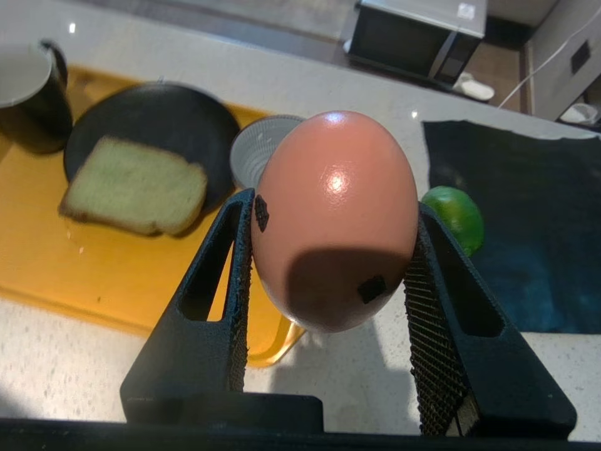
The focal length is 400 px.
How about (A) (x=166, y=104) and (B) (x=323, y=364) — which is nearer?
(B) (x=323, y=364)

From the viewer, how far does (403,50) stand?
5.535 feet

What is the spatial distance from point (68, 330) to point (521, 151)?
570mm

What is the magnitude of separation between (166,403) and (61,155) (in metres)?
0.47

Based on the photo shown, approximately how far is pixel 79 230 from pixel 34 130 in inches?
4.51

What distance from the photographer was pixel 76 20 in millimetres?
547

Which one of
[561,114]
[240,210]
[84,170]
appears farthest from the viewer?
[561,114]

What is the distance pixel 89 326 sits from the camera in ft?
1.23

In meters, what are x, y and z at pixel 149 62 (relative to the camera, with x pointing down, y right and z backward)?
(-0.215, -0.199, -0.527)

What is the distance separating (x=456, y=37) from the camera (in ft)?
5.15

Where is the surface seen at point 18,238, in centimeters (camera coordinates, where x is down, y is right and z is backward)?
(1.4, -28.8, -40.2)

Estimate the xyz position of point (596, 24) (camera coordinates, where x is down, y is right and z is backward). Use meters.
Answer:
(-0.728, 1.069, -1.482)

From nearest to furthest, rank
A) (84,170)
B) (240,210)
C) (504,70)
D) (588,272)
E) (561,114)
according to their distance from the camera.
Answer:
(240,210) < (84,170) < (588,272) < (561,114) < (504,70)

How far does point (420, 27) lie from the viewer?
1.58 metres

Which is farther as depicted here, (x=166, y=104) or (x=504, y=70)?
(x=504, y=70)

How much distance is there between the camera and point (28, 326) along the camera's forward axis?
36.8 cm

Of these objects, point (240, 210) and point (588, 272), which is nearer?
point (240, 210)

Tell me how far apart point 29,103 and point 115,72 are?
15.3 centimetres

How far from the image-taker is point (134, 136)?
18.12 inches

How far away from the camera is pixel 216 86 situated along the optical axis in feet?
1.71

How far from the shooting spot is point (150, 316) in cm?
38.4

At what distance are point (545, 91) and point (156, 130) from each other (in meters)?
1.80

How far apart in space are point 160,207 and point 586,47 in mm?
1742
